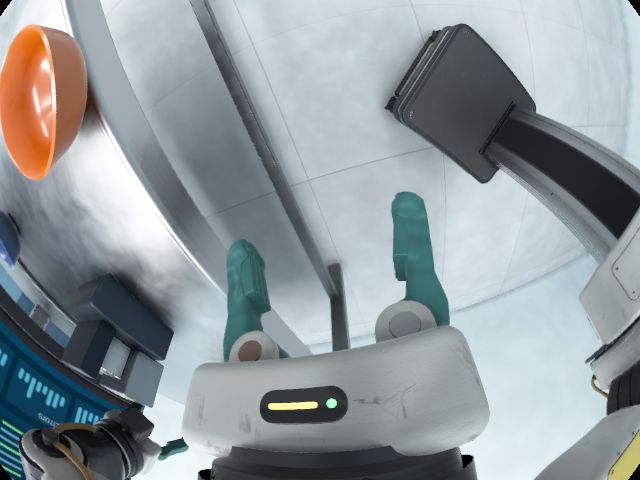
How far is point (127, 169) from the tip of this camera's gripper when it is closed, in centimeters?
15.3

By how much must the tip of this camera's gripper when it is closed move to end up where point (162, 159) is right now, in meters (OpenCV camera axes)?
(-0.136, -0.064, 0.038)

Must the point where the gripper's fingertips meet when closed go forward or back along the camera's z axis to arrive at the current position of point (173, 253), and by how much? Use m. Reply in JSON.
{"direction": "forward", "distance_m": 0.057}

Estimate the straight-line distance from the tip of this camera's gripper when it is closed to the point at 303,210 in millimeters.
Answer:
954

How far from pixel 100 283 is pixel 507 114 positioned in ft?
3.42

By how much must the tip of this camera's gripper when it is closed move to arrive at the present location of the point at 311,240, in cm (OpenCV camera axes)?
(-3.2, 0.6, 72.4)

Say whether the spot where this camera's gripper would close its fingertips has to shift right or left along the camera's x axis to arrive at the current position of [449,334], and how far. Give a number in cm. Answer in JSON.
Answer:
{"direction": "right", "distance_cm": 2.5}

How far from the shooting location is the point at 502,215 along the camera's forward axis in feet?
3.53

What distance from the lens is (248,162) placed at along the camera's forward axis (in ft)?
2.99

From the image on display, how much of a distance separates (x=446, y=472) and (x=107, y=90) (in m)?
0.25

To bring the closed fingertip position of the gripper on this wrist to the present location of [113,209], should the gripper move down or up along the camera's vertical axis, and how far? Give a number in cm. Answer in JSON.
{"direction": "up", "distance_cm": 2.2}

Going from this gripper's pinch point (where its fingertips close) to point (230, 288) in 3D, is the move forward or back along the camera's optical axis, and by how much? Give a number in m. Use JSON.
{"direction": "back", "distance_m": 0.021}

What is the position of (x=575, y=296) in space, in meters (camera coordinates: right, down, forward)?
(2.274, 0.503, 1.151)

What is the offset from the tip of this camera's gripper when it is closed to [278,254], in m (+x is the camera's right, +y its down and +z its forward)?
(-0.221, 0.081, 1.110)

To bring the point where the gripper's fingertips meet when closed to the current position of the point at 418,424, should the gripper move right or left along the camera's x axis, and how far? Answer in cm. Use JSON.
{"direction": "right", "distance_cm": 1.6}

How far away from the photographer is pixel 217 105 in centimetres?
74.9

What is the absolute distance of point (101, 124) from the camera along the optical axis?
0.338 ft

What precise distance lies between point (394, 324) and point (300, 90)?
88.6cm

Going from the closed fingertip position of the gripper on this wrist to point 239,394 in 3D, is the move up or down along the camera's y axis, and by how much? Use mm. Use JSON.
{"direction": "down", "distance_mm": 40}

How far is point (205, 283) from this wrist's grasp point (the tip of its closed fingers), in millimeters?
145
